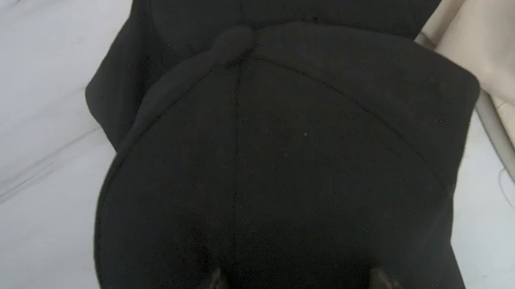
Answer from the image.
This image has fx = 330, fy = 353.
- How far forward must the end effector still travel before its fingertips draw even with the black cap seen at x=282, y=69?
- Approx. 3.2 cm
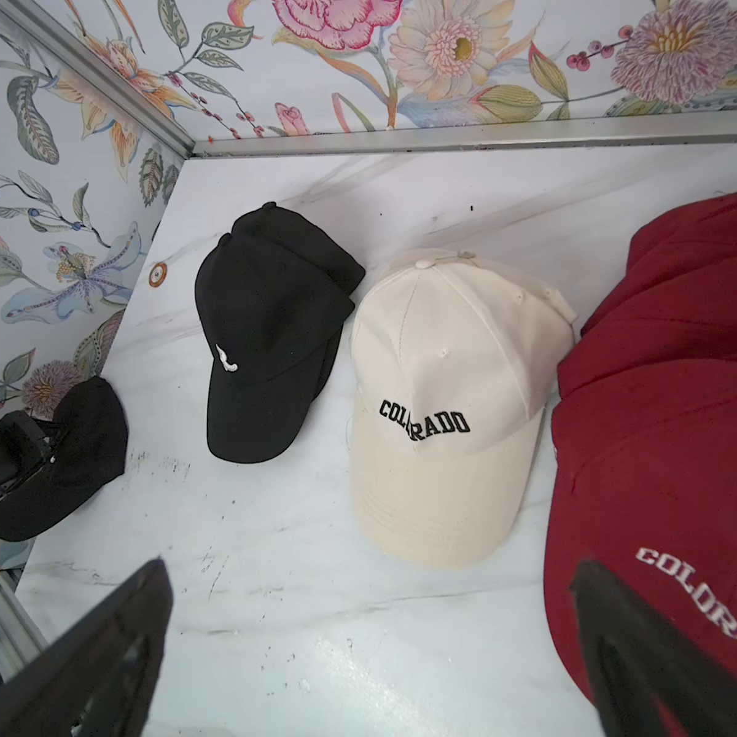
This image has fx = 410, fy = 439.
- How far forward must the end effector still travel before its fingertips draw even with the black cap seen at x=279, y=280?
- Approx. 33.4 cm
